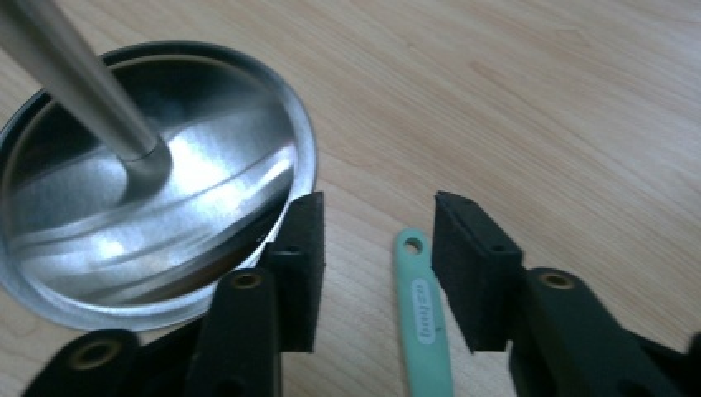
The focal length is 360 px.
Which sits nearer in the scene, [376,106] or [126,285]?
[126,285]

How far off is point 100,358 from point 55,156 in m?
0.15

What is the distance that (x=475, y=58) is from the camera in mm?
199

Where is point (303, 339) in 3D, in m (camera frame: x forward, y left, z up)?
(0.078, 0.010, -0.030)

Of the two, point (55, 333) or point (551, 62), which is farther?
point (551, 62)

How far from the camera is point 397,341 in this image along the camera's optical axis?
0.465ft

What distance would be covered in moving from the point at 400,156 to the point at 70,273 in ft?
0.49

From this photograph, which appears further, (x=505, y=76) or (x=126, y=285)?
(x=505, y=76)

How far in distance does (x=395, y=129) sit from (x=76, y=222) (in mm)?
149

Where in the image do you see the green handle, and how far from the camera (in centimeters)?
(424, 318), 13.8 centimeters

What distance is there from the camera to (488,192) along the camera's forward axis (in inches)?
6.61

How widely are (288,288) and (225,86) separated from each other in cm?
13.8

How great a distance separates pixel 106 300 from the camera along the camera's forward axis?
141mm

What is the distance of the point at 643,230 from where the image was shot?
0.16m

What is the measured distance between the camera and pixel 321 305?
0.477 ft

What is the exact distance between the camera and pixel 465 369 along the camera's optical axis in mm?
138

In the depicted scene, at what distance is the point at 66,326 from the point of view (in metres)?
0.14

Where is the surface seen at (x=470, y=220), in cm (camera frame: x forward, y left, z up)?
(8.6, -2.9, -0.5)
